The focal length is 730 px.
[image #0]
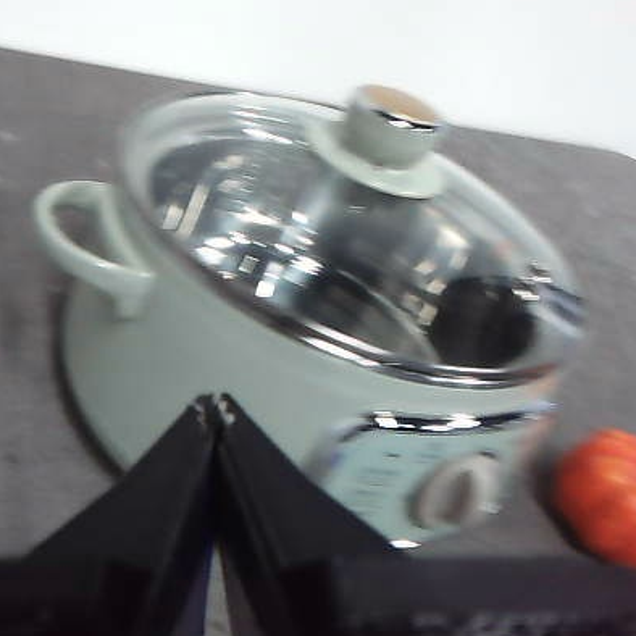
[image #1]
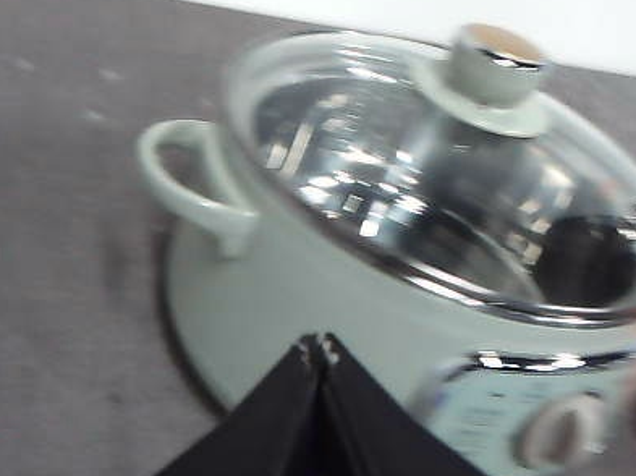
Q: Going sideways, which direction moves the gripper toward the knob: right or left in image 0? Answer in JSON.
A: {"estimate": "right"}
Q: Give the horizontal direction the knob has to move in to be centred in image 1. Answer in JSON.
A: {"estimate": "left"}
